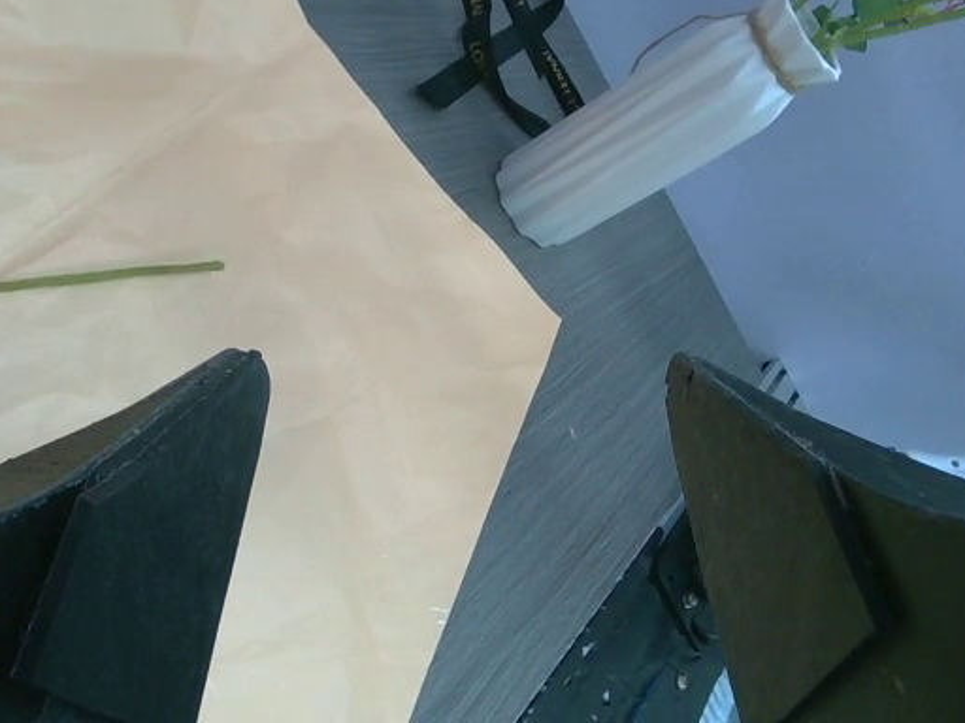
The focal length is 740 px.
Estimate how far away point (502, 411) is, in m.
0.470
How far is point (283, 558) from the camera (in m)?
0.330
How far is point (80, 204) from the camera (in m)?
0.328
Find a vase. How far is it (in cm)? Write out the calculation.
Pixel: (717, 91)
Edges: (512, 221), (817, 25)
Apparent size = √((817 − 512)² + (221 − 25)²) = 363 px
Actual size ≈ 24.2 cm
Depth = focal length × actual size ÷ apparent size = 740 × 24.2 ÷ 363 = 49.3 cm
